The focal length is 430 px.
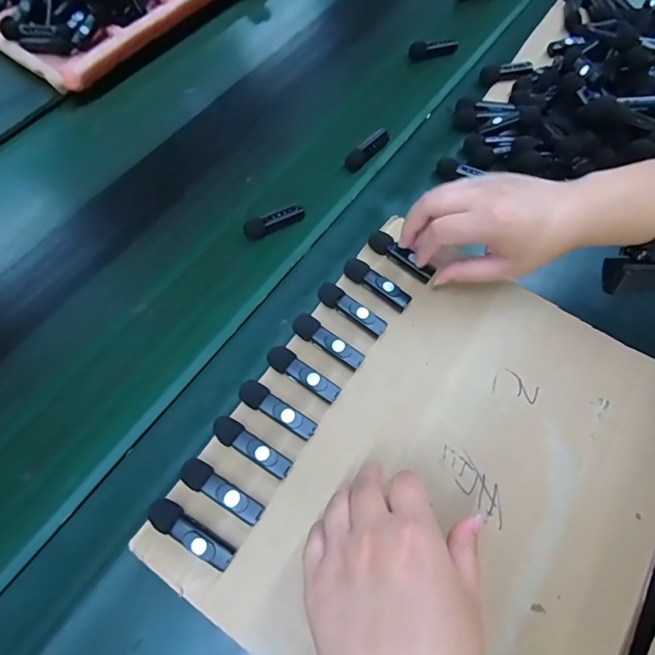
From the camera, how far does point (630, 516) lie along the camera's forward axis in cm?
30.0

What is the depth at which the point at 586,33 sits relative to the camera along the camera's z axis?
541mm

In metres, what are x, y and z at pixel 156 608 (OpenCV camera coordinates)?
(-0.120, 0.198, 0.299)

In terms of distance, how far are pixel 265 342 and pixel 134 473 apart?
15.3 cm

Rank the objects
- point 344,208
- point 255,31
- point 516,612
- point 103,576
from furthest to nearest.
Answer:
point 255,31 > point 344,208 > point 103,576 > point 516,612

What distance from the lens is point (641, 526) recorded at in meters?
0.30

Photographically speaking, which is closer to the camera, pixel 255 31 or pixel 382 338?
pixel 382 338

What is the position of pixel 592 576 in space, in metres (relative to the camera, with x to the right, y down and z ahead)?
(0.181, 0.170, 0.284)

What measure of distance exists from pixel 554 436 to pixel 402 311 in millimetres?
154

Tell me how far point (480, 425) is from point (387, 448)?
7.5 centimetres

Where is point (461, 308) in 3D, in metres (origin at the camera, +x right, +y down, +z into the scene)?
(0.118, -0.017, 0.374)

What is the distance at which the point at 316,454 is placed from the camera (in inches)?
12.60

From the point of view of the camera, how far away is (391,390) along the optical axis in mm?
341

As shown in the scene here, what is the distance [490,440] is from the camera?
1.065ft

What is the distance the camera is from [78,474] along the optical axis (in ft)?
1.15

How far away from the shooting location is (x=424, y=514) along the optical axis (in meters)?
0.22

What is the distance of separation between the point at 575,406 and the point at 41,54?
717 mm

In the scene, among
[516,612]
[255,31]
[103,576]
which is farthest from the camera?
[255,31]

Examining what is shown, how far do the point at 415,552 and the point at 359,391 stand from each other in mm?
151

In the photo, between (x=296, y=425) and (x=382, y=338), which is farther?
(x=382, y=338)

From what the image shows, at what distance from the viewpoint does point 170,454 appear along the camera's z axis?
35.6 cm

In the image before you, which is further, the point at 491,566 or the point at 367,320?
the point at 367,320

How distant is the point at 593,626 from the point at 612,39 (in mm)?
613
